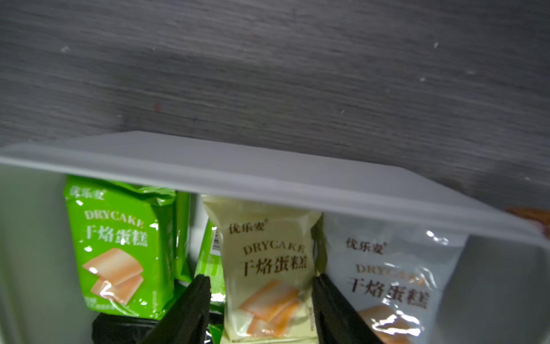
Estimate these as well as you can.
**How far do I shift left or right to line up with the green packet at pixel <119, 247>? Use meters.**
0.069 m left or so.

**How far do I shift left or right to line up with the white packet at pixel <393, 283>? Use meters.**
0.053 m right or so.

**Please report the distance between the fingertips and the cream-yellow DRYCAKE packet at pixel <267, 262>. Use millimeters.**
I'd put it at 26 mm.

